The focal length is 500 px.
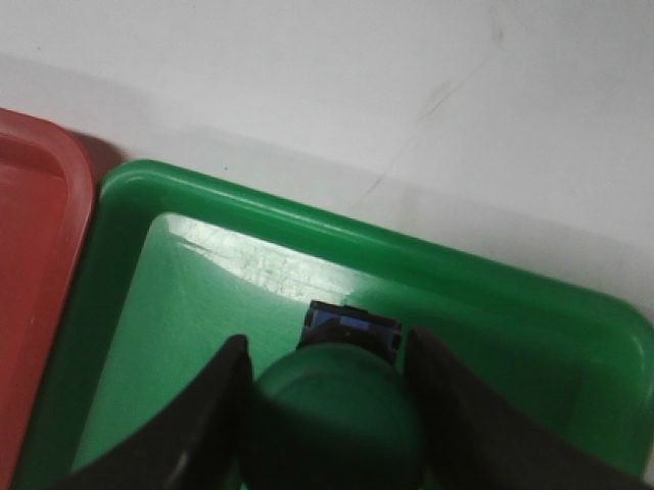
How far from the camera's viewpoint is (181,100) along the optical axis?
25.5cm

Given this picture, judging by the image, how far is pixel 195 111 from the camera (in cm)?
25.4

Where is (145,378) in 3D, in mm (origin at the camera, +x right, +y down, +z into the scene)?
(-87, 71, 246)

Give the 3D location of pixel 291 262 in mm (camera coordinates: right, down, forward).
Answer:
(-15, 14, 241)

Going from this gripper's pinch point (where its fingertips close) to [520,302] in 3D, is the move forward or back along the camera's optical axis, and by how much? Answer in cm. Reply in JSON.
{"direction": "forward", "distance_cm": 8.7}

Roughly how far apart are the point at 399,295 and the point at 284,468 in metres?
0.15

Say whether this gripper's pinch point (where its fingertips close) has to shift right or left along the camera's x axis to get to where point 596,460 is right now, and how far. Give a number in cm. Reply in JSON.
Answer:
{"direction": "right", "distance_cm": 3.2}

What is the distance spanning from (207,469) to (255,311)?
0.17 meters

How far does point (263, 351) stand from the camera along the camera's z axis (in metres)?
0.24

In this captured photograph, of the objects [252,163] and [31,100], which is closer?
[252,163]

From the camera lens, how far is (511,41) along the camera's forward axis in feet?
0.77

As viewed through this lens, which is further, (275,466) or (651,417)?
(651,417)

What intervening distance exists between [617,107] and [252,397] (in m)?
0.21

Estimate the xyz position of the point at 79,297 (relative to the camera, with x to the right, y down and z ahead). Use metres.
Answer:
(-0.109, 0.029, 0.227)

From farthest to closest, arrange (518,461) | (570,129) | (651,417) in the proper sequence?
1. (570,129)
2. (651,417)
3. (518,461)

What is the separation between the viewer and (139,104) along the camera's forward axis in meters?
0.26

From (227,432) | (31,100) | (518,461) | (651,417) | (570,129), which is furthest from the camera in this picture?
(31,100)

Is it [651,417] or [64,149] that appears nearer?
[651,417]

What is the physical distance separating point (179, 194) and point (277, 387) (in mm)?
151

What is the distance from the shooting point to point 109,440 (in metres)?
0.24

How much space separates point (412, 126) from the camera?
0.782 ft

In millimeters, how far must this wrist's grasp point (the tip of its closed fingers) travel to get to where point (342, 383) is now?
22

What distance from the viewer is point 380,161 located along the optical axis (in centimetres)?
23.9

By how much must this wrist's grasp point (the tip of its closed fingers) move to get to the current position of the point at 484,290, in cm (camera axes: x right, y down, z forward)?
(6.3, -0.9, 9.0)

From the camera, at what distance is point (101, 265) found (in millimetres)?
233

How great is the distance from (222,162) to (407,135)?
0.09 m

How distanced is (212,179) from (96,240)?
59 millimetres
